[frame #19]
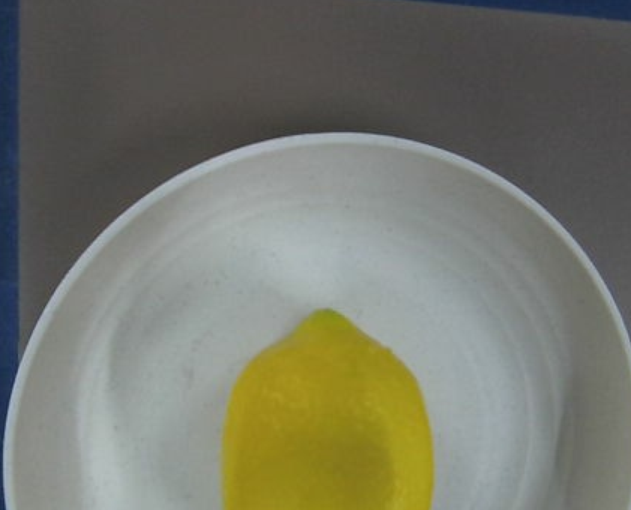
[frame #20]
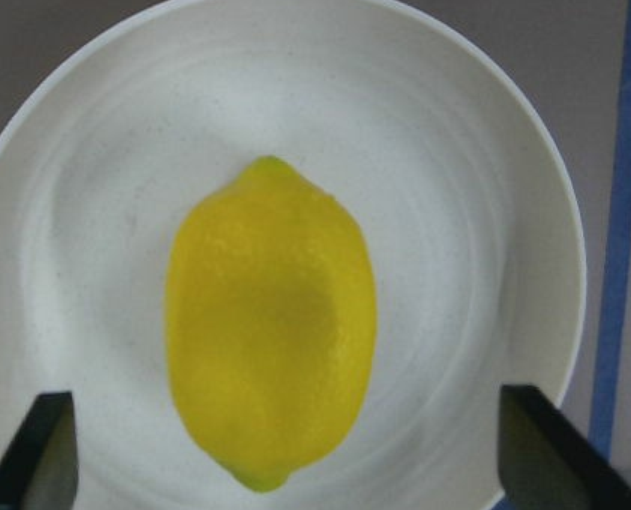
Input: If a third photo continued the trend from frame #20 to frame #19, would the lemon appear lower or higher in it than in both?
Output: lower
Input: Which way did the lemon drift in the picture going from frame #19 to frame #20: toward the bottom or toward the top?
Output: toward the top
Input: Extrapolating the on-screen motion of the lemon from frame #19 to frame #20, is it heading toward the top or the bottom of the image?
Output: the top
